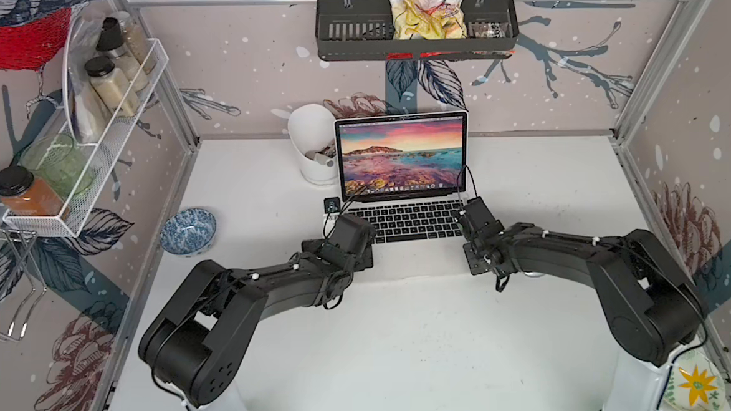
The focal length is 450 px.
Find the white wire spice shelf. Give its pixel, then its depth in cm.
(110, 68), 76.1 cm
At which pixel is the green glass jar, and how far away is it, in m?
(70, 171), 0.678 m
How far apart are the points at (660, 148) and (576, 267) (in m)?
0.725
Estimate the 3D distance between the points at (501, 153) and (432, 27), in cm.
46.0
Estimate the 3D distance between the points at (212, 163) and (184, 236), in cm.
24.6
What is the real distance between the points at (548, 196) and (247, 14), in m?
0.828
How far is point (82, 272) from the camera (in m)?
0.855
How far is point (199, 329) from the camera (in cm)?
48.6
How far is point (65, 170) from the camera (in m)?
0.676
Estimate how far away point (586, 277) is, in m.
0.562
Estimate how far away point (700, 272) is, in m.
0.993
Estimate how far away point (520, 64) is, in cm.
114.7
